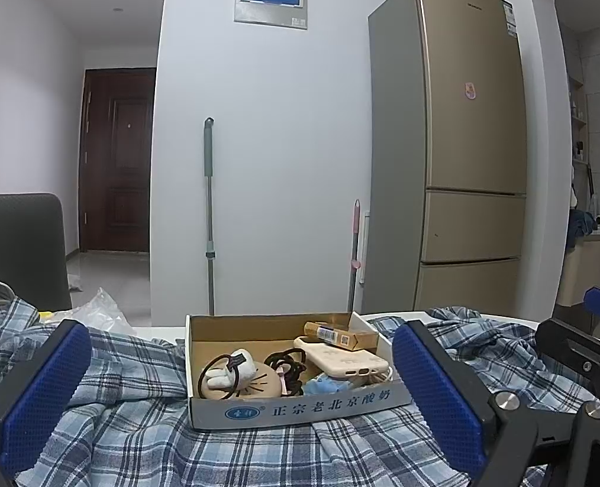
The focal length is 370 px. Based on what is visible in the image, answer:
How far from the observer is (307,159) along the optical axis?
151.9 cm

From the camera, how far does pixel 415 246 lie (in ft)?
4.084

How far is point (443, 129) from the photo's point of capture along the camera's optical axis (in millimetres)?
1114

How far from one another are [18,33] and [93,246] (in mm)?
2602

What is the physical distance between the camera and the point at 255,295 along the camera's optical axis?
61.14 inches

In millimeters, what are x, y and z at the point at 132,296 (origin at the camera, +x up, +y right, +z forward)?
(-437, -1299, 2630)

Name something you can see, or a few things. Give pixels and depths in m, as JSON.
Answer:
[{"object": "rumpled plaid shirt", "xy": [231, 474], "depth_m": 0.249}]

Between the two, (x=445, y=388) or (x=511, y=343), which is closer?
(x=445, y=388)

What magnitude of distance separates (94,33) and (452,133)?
145.14 inches

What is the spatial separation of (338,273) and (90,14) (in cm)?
314.2

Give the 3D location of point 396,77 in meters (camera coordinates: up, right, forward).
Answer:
(0.639, 0.400, 1.290)

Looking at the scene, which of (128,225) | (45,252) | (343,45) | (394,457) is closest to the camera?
(394,457)

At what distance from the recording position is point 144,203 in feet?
12.435

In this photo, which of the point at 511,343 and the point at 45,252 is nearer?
the point at 511,343

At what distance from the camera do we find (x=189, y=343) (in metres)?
0.405

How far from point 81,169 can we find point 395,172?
3629 millimetres

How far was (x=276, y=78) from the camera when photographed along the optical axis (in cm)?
142.7

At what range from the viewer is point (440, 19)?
104.4 cm
